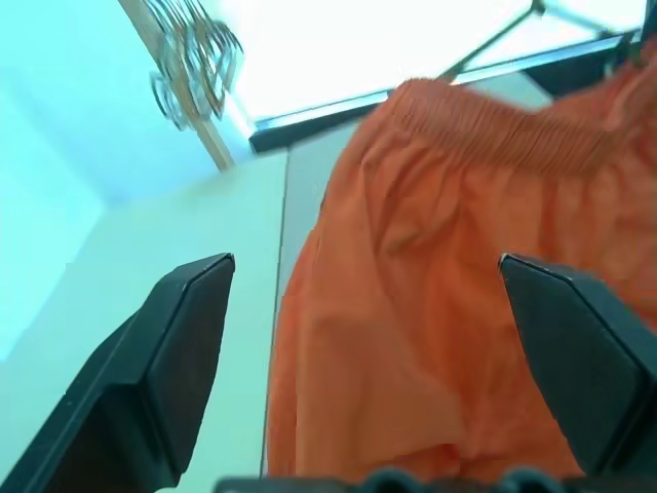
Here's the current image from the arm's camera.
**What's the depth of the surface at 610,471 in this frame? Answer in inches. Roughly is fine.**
3 inches.

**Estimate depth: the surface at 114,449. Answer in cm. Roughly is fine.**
6 centimeters.

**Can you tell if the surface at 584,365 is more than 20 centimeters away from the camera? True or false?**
False.

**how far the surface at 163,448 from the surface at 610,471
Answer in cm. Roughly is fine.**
8 centimeters.

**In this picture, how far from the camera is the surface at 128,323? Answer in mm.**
71 millimeters.

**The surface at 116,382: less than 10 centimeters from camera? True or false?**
True.

